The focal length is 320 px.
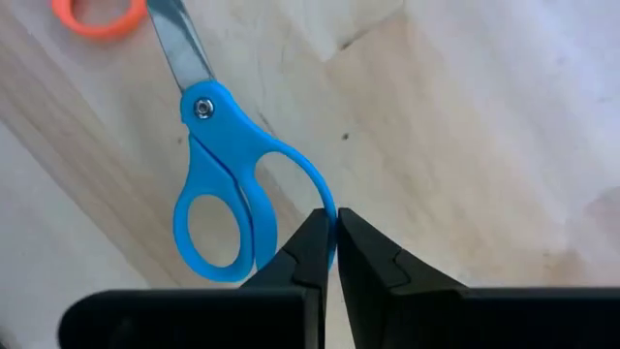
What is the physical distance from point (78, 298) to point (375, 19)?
0.591 feet

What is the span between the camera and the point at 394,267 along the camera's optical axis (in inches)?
2.61

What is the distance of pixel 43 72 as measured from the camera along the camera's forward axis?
13.4 cm

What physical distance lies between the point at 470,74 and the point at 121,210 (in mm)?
165

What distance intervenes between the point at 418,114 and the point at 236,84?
0.265 feet

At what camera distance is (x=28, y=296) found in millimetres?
140

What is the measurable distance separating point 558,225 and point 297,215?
0.120m

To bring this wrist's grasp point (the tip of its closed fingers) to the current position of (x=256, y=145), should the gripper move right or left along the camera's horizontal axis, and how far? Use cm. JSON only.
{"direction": "left", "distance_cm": 2.9}

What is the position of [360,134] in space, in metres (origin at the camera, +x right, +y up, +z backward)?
(0.023, 0.017, -0.139)

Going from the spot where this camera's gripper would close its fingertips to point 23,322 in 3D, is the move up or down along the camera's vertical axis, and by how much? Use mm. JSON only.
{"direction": "down", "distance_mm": 49}

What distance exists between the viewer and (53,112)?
13.5 centimetres

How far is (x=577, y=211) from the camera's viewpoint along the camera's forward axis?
144 mm

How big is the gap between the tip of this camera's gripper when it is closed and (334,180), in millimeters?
35

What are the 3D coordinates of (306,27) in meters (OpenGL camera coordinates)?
(-0.001, 0.062, -0.135)

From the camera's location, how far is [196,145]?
4.33 inches

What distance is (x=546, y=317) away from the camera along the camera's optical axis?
1.40 inches

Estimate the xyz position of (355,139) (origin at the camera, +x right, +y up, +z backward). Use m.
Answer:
(0.020, 0.015, -0.139)

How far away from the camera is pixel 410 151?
5.52 inches

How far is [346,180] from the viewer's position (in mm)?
141

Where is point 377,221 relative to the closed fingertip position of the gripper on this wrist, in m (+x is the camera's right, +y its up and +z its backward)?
(0.020, -0.003, -0.033)

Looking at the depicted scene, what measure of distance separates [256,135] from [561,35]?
0.464 feet

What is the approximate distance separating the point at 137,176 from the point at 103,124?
0.027 m
